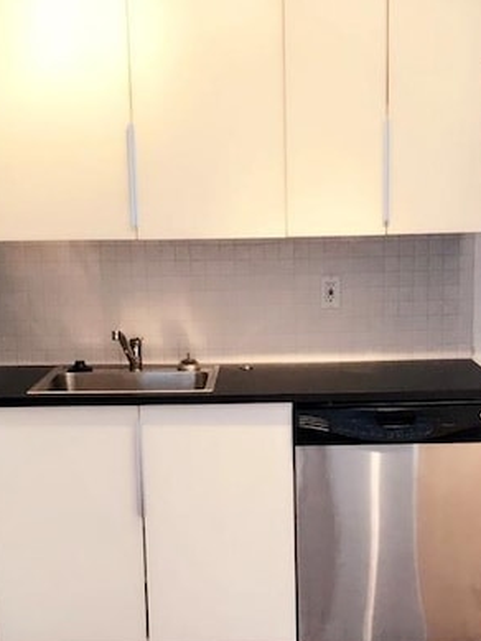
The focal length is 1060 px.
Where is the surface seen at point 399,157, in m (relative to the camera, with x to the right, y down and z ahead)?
(0.41, -0.42, 2.83)

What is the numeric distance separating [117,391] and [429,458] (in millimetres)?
862

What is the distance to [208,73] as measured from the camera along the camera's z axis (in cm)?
284

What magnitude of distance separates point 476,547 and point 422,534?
150mm

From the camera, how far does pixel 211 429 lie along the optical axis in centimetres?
274

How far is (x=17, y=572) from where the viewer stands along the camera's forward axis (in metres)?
2.77

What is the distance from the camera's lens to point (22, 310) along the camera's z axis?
3.19 metres

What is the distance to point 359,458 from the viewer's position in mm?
2718

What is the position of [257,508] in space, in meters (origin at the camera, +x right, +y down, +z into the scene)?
(0.04, 0.49, 2.75)

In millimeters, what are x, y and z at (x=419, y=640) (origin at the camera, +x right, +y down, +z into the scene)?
(480, 855, 2765)

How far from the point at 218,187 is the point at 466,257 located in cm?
79

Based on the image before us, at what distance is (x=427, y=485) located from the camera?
2716 millimetres

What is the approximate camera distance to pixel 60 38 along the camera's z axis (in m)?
2.85

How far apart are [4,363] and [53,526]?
64 cm

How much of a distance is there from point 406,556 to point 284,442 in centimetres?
44

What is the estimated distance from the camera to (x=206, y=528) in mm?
2757

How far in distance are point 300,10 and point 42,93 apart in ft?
2.28

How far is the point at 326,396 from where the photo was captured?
107 inches
